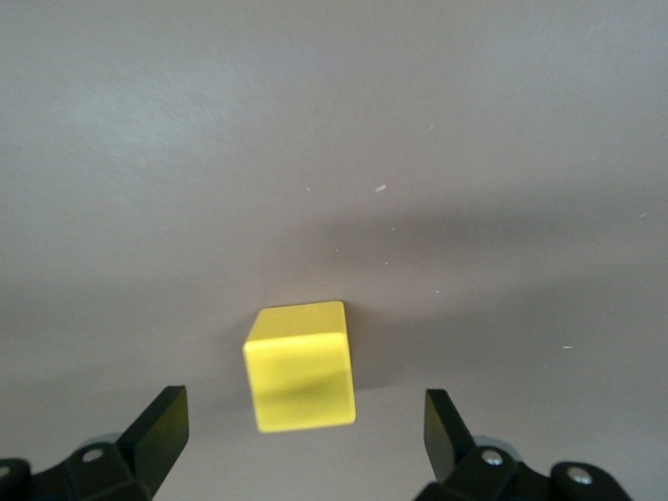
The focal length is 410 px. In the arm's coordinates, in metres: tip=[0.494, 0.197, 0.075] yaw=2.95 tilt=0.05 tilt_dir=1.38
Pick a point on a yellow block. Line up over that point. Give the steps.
Yellow block: pixel (302, 364)
Spot straight below the gripper: (312, 371)
Offset right in the image ~ -0.005 m
Offset up in the image ~ 0.003 m
Image right, in the arm's axes = (cos(yaw), sin(yaw)) = (cos(2.95), sin(2.95)) = (-0.982, 0.190)
Image up, in the arm's axes = (-sin(yaw), cos(yaw)) = (-0.190, -0.982)
Move = offset right * image right + offset up * image up = -0.005 * (-0.982, 0.190) + 0.003 * (-0.190, -0.982) = (0.004, -0.004) m
Target = tip + move = (0.494, 0.197) + (0.004, -0.004) = (0.498, 0.193) m
Distance to move = sqrt(0.004**2 + (-0.004)**2) = 0.006 m
Lined up before the move (within 0.02 m)? 0.006 < 0.02, so yes
